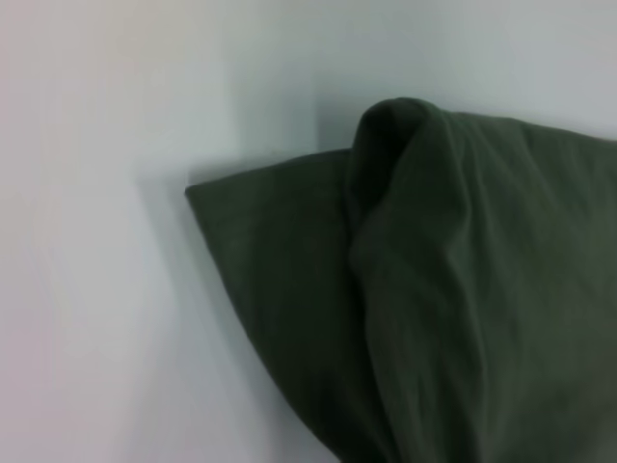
Find the distance between the spot at (303,277) and the camera. (Unit: millimeters)
=> 213
Find the distance between the spot at (317,152) and the camera. (Unit: millimeters)
=> 227
Find the distance between the spot at (30,87) and the camera. (Unit: millimeters)
=> 176
Find the distance between the spot at (279,400) and the camera. (Unit: millimeters)
=> 206
Find the distance between the spot at (296,234) and the camera. (Unit: millimeters)
=> 215
Find the distance between the spot at (189,428) and the camera. (Unit: millimeters)
=> 188
In this picture, how far from the camera is the spot at (51,163)? (Unit: millimeters)
=> 176
Say how far the spot at (51,163) is from the spot at (279,400). (Unit: millimeters)
=> 108
